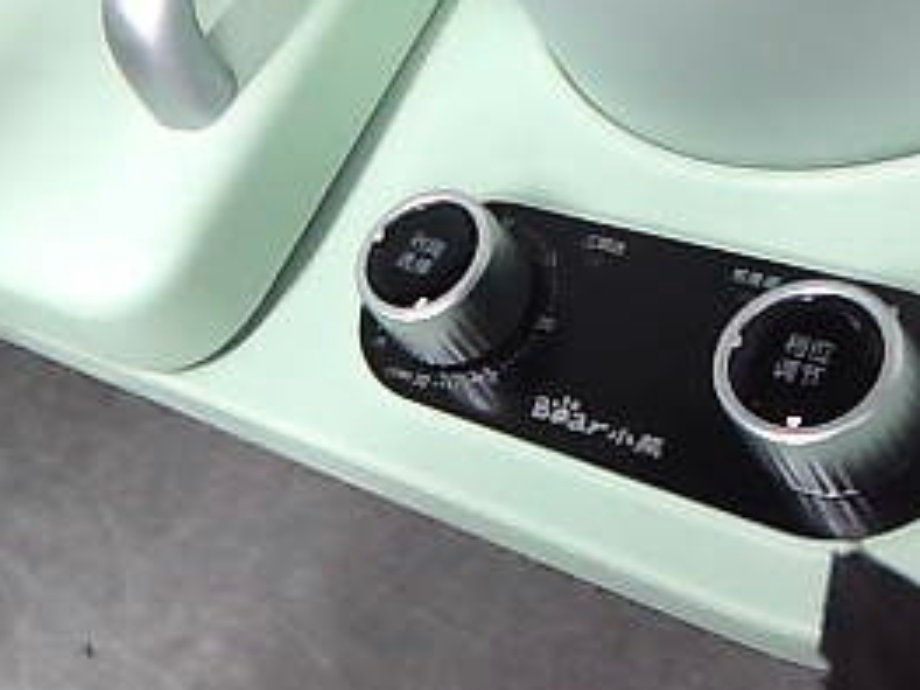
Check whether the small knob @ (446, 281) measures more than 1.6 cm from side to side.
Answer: yes
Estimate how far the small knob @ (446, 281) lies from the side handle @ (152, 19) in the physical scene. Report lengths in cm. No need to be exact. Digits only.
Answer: 9
